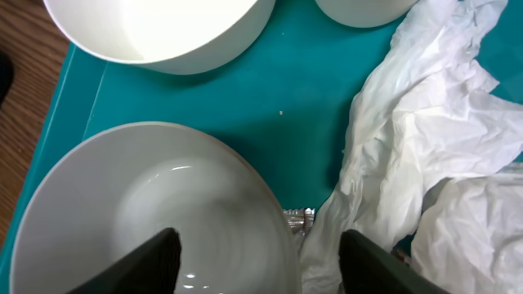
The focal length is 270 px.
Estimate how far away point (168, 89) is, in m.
0.158
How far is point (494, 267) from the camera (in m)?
0.082
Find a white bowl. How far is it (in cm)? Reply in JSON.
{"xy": [178, 37], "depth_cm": 15.7}
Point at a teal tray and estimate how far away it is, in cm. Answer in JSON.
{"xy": [297, 76], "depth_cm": 14.5}
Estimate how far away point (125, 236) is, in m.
0.145
